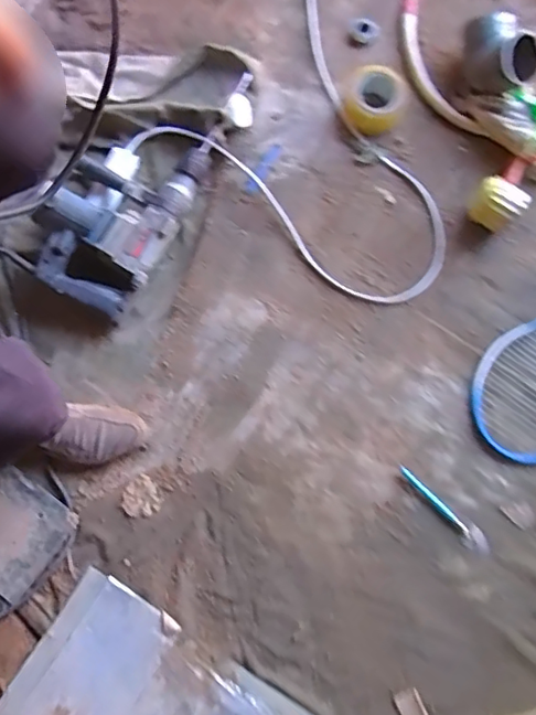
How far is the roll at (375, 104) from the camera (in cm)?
121.7
